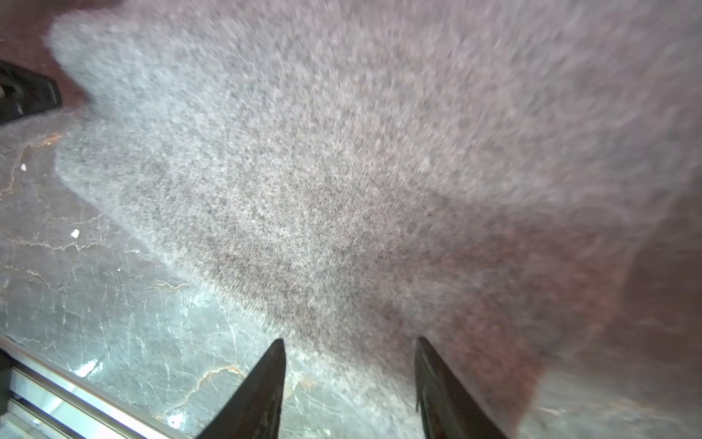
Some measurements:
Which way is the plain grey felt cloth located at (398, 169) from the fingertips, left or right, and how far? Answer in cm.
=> right 2.4 cm
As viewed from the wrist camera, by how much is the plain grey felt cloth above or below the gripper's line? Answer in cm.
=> up 5.3 cm
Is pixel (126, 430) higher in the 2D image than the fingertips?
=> no
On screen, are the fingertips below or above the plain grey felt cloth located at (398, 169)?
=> below
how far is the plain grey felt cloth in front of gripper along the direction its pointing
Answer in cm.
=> roughly 5.4 cm
